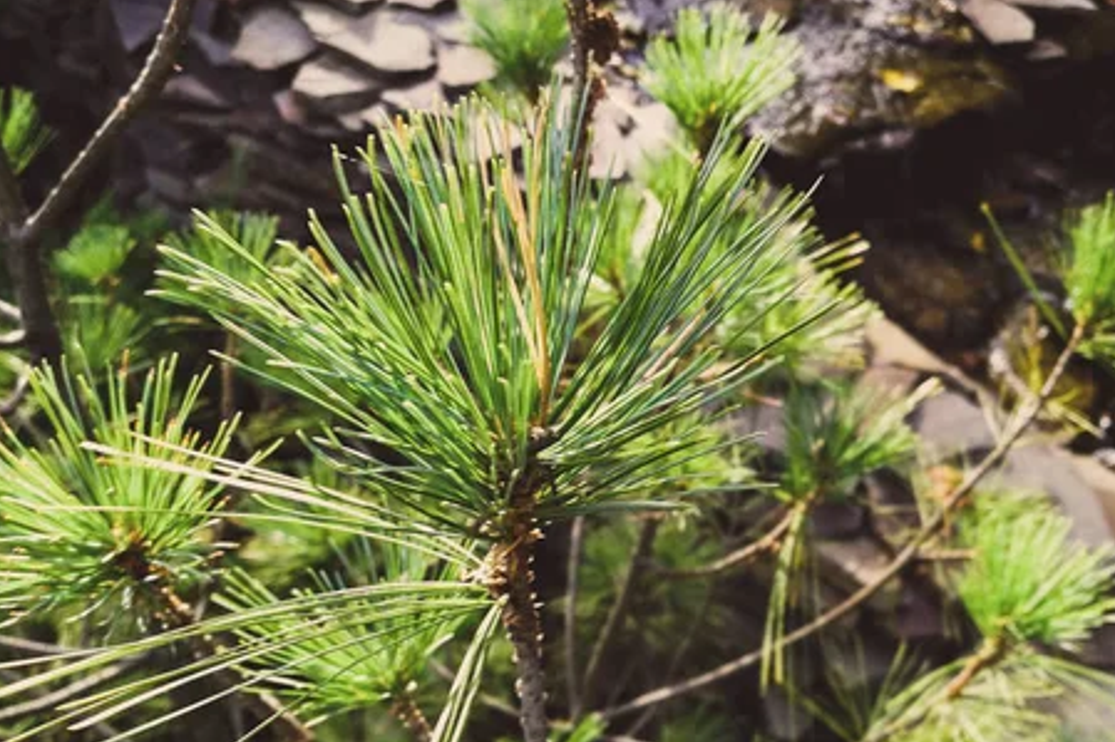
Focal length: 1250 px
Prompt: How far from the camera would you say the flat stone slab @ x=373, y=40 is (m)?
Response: 1.267

